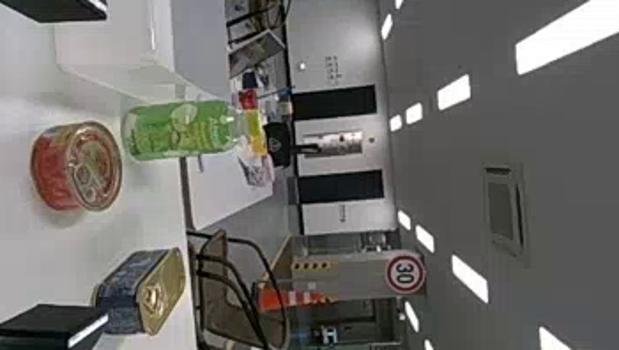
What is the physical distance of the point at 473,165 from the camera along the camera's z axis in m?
4.173

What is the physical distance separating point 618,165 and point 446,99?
262.7 cm

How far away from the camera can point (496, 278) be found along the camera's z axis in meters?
3.876

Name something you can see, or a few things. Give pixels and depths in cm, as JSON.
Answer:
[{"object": "red-sided round can", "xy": [76, 167], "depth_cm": 29.2}]

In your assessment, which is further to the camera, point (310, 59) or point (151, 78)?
point (310, 59)

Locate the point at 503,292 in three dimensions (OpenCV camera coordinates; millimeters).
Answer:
(1826, 1110, 3733)

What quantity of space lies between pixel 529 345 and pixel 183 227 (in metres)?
3.694

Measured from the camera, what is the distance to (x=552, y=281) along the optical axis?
9.753 feet

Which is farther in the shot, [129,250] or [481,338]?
[481,338]

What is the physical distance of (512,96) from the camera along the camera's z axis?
3.304 metres

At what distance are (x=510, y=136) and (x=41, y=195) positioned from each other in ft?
12.115

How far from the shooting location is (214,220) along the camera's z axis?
105.5 cm

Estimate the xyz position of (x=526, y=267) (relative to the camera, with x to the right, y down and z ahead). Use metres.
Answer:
(1.814, 0.778, 3.312)

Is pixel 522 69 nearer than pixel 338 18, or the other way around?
pixel 522 69

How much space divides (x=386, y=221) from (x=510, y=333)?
12.728 ft

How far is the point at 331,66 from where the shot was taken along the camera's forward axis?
281.95 inches

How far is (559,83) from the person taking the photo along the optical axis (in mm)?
2678

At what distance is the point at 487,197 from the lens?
12.910ft
